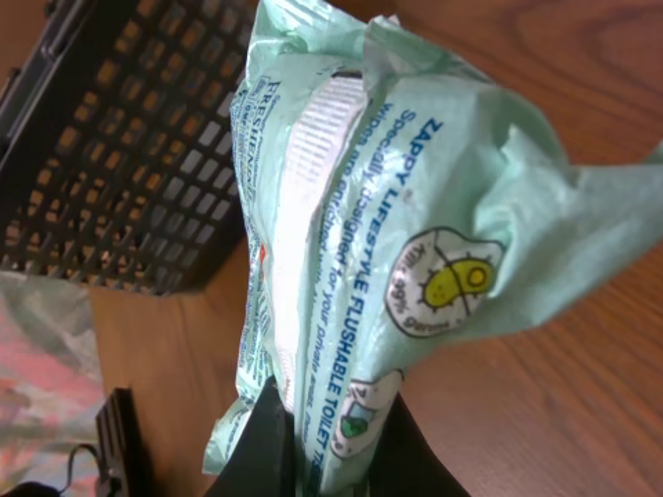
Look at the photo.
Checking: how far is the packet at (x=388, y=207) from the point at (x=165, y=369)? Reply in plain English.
Straight-line distance, the packet at (x=388, y=207) to the point at (x=165, y=369): 59.5 cm.
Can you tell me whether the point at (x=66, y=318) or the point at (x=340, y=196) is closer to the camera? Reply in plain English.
Of the point at (x=66, y=318) and the point at (x=340, y=196), nearest the camera position is the point at (x=340, y=196).
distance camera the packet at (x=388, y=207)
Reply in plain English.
Relative to the camera, the packet at (x=388, y=207) sits at a depth of 6.0 cm.
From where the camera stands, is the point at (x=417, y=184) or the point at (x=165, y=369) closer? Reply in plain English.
Depth-wise, of the point at (x=417, y=184) and the point at (x=165, y=369), the nearer is the point at (x=417, y=184).
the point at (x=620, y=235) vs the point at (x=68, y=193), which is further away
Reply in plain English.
Comparing how far the point at (x=620, y=235) and the point at (x=68, y=193) are from the camera, the farther is the point at (x=68, y=193).
